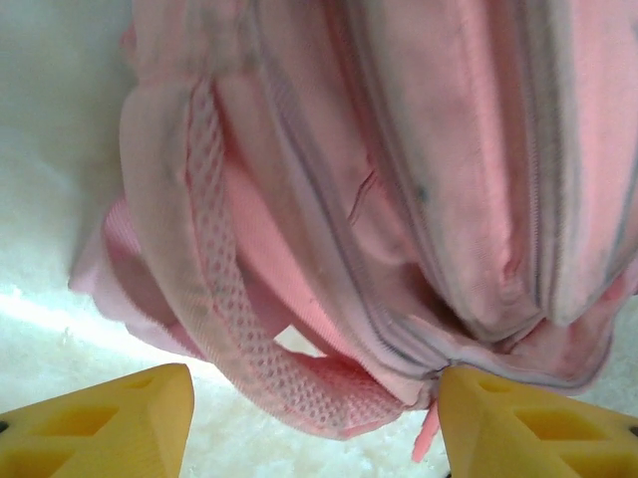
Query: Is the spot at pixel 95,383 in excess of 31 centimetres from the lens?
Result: no
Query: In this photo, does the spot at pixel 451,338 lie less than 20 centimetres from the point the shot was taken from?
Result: yes
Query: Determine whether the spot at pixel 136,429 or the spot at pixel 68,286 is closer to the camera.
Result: the spot at pixel 136,429
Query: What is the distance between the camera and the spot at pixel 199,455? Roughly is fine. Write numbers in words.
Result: eighteen centimetres
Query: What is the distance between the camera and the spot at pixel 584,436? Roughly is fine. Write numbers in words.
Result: seven centimetres
